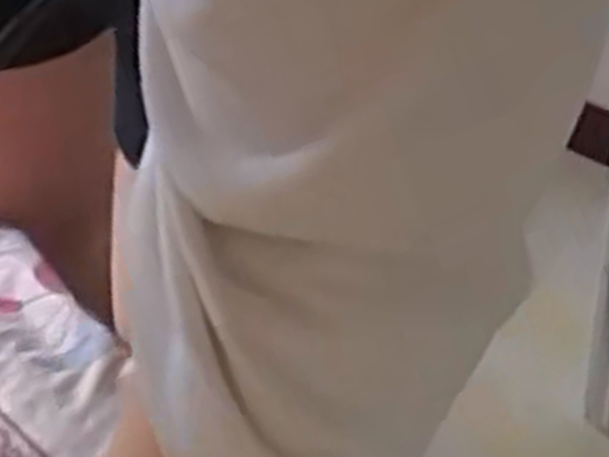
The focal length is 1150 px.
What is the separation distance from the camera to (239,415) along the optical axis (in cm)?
25.8

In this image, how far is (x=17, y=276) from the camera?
25.41 inches

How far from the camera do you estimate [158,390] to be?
0.892 ft

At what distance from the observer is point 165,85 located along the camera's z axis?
26.6 cm

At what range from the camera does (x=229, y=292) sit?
26.0 cm

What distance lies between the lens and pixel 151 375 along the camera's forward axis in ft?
0.90
